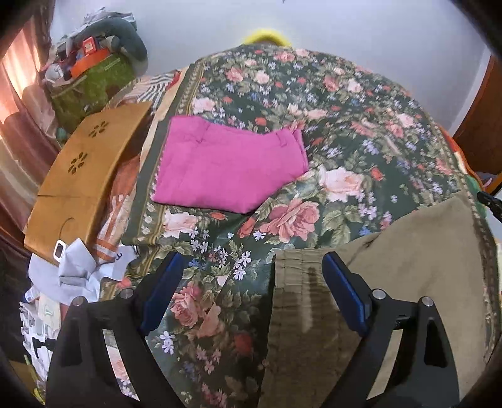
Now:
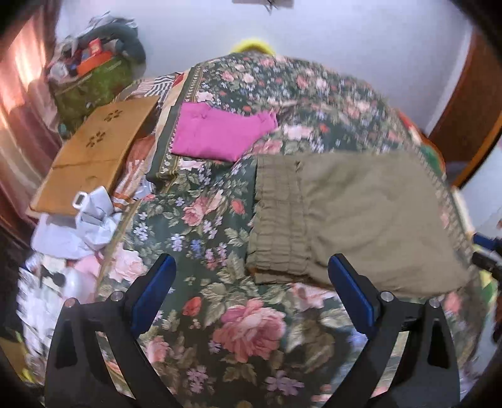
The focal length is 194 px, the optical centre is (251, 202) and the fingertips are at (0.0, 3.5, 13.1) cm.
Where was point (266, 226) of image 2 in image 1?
out of view
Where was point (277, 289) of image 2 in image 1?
out of view
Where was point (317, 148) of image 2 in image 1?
[368, 212]
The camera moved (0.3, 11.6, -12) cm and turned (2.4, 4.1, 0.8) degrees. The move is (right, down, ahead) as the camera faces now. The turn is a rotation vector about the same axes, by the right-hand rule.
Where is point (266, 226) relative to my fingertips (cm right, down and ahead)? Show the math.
In image 1: out of view, so can't triangulate
Depth ≈ 17.5 cm
Right of the camera = (x − centre x) × depth / focal length = (266 − 251) × 17.5 / 194 = 1.4 cm
Down from the camera = (y − centre y) × depth / focal length = (226 − 202) × 17.5 / 194 = 2.2 cm
From the fingertips = (right, down, depth) − fingertips = (1.4, 2.2, 17.5) − (0.0, 3.5, 13.1) = (1.4, -1.3, 4.4) cm
Between the fingers? no
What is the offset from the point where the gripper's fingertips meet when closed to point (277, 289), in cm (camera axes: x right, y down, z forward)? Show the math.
In image 1: out of view, so can't triangulate
Depth ≈ 15.8 cm
Right of the camera ≈ 2.3 cm
Down from the camera ≈ 7.7 cm
From the fingertips = (right, down, depth) − fingertips = (2.3, 7.7, 15.8) − (0.0, 3.5, 13.1) = (2.3, 4.2, 2.7) cm
Between the fingers? no
